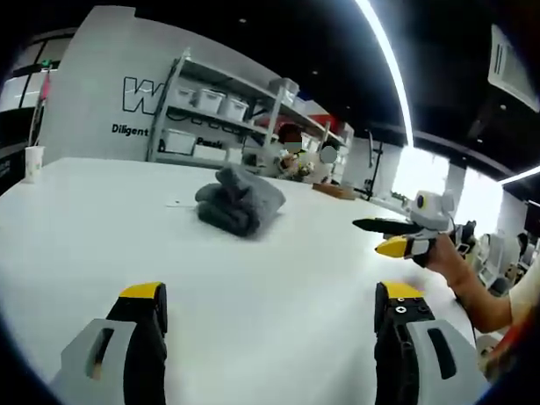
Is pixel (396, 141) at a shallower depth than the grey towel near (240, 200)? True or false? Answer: false
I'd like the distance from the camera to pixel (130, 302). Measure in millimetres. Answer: 67 mm
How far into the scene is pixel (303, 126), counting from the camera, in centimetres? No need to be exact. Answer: 370 cm
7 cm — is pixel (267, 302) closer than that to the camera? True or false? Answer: false
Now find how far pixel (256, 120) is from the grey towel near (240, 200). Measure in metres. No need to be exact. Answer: 3.04 m
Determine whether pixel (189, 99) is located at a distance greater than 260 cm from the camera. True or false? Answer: false
